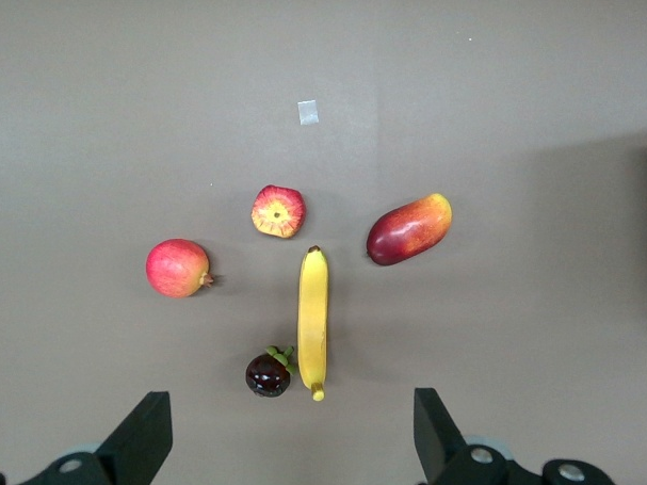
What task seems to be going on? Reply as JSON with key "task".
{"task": "picking up fruit from a plain surface"}

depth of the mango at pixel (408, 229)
0.507 m

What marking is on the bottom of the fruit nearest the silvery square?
a yellow star-like patch

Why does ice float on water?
Ice floats because it is less dense than liquid water.

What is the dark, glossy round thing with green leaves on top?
a mangosteen

